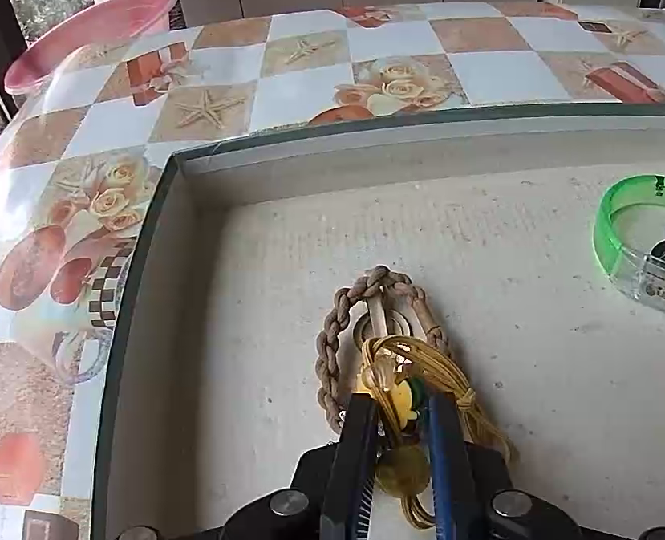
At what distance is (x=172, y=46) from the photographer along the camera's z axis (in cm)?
37.1

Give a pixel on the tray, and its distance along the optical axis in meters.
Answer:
(176, 230), 0.198 meters

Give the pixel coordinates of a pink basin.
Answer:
[95, 37]

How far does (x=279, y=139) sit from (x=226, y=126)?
88 mm

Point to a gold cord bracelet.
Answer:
(439, 373)

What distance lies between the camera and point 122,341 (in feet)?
0.483

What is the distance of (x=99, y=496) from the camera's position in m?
0.113

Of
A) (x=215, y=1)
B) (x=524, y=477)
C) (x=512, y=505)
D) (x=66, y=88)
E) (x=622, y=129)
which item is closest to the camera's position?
(x=512, y=505)

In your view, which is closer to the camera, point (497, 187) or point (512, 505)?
point (512, 505)

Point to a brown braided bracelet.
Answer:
(355,310)

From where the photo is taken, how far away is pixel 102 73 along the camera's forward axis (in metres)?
0.354

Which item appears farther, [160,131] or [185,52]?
[185,52]

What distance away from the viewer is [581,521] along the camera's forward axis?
11.7cm

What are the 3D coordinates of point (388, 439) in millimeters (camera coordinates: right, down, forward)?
(13, 42, 117)

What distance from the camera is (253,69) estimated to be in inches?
12.82

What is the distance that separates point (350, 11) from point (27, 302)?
1.094 feet

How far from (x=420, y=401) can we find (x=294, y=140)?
12.9cm

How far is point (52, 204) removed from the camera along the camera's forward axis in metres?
0.246

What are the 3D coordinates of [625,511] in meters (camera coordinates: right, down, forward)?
(0.084, 0.072, 0.115)

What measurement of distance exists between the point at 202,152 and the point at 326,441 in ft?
0.428

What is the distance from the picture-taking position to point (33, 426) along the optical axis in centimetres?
16.2
